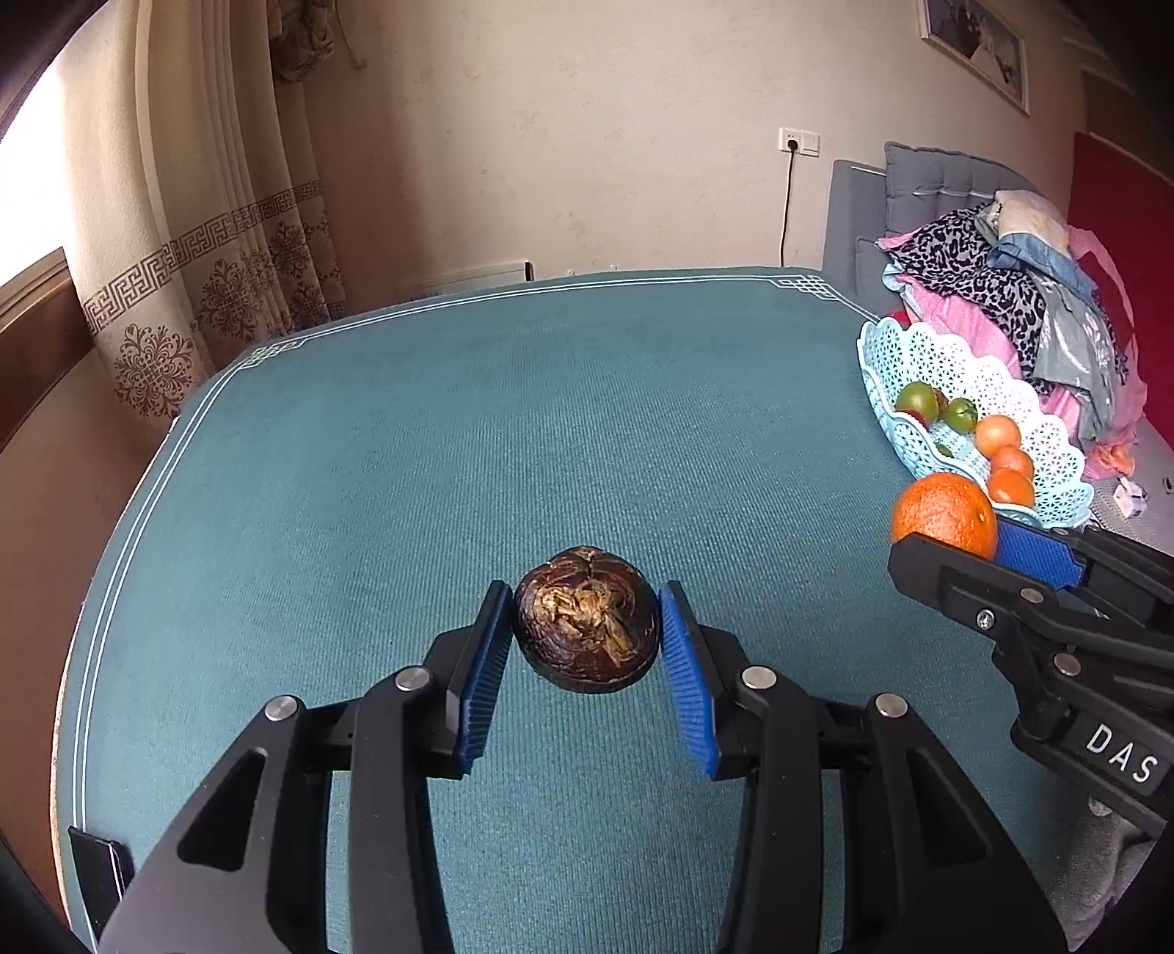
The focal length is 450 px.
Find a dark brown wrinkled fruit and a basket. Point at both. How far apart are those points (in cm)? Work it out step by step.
Dark brown wrinkled fruit: at (585, 610), depth ≈ 10.5 cm
Basket: at (894, 356), depth ≈ 28.3 cm
Offset in the image plane ≈ 27.7 cm
Depth offset = 28.3 − 10.5 = 17.8 cm
Total distance = √(offset in the image plane² + depth offset²) = √(27.7² + 17.8²) = 32.9 cm
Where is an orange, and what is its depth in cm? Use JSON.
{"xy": [947, 508], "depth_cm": 9.7}
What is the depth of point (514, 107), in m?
0.932
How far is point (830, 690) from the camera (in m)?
0.161
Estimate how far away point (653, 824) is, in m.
0.132
